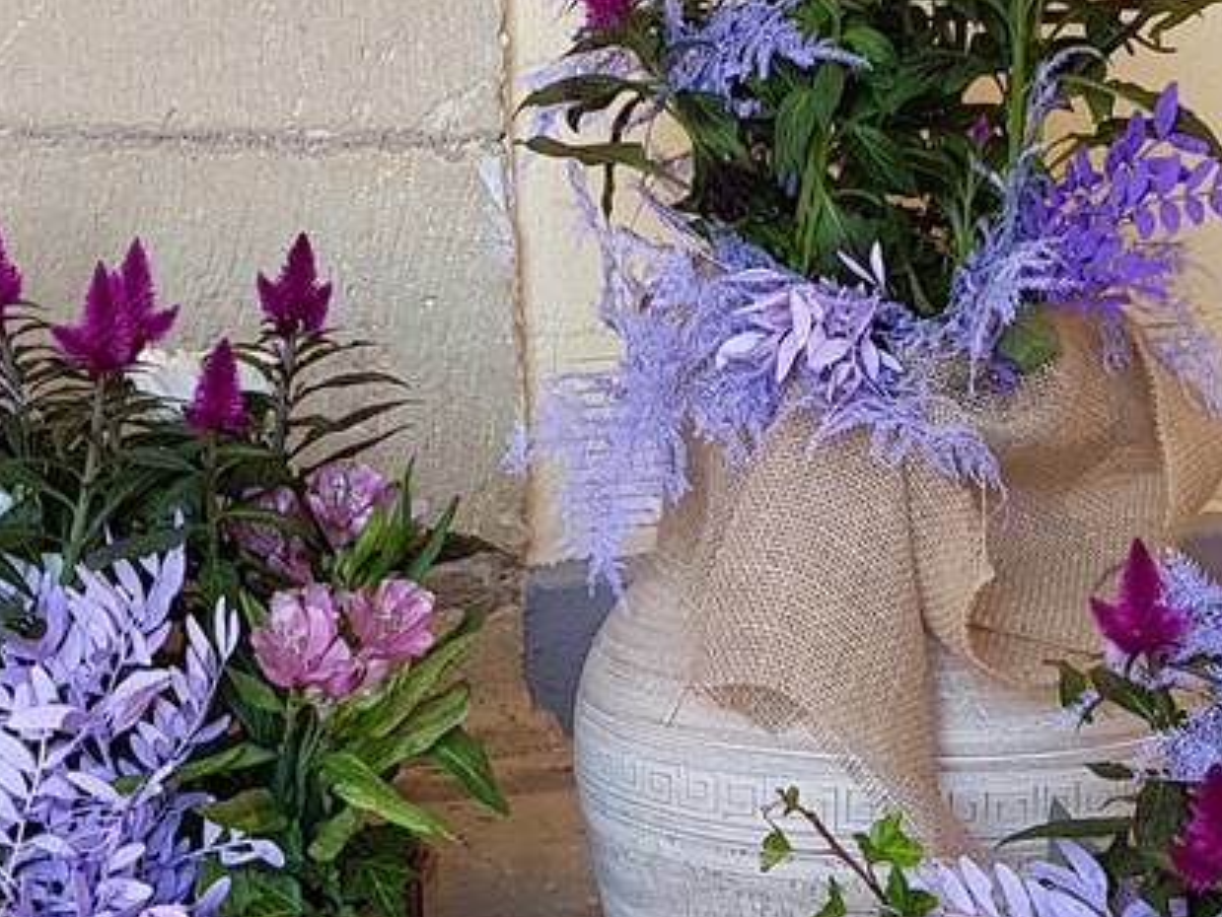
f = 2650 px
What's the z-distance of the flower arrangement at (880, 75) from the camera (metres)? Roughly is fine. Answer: 1.6
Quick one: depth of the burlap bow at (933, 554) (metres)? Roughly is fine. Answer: 1.6
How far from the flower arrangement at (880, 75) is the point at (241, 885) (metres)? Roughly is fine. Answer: 0.6
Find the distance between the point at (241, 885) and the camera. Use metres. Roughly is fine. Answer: 1.5
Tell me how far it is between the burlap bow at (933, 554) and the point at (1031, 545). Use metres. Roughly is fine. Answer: 0.1
